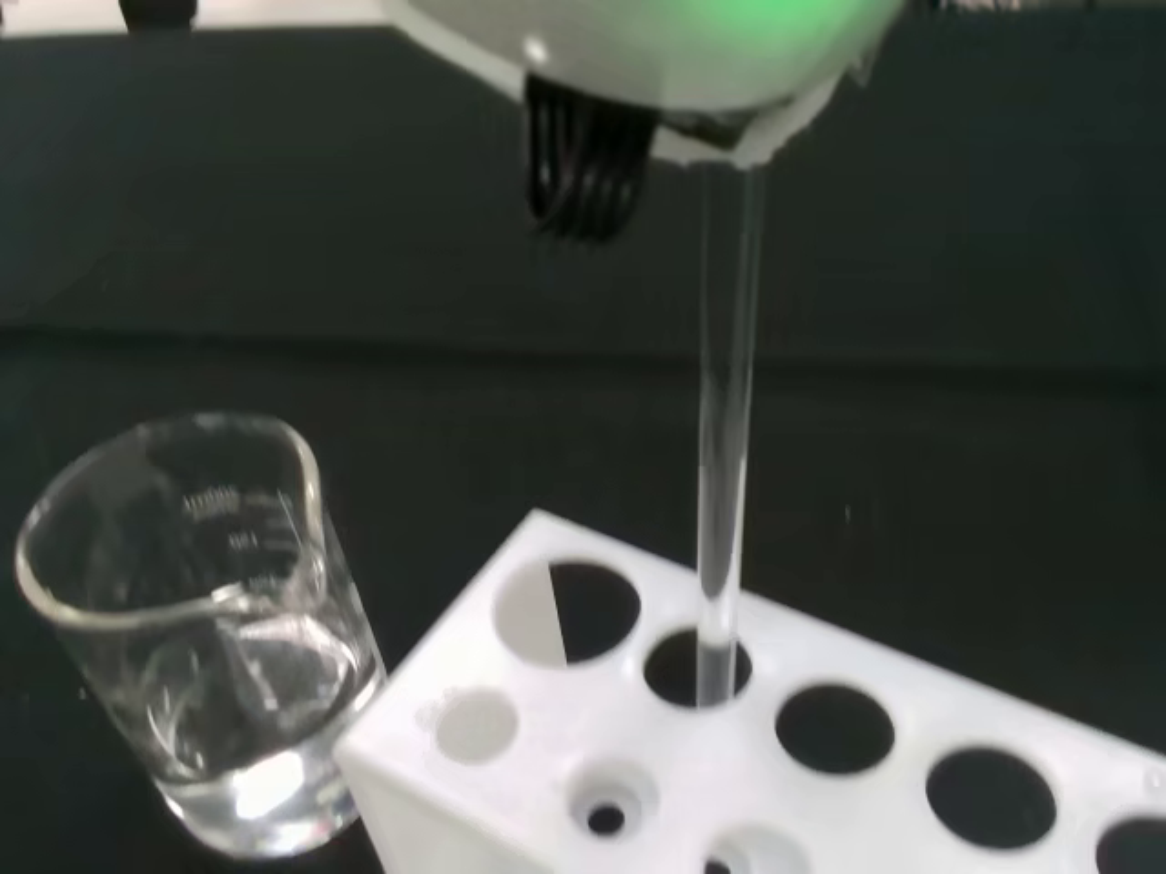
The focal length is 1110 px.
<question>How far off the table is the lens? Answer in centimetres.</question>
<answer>27.0</answer>
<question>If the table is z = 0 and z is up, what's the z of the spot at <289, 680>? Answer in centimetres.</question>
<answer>5.9</answer>
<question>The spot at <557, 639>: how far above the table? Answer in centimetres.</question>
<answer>7.1</answer>
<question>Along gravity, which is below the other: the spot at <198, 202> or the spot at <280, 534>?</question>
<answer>spot at <198, 202></answer>
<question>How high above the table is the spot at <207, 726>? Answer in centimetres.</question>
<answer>5.5</answer>
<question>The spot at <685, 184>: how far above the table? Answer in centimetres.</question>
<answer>0.0</answer>
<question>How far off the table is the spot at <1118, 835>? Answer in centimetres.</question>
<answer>8.5</answer>
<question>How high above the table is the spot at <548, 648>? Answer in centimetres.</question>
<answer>7.2</answer>
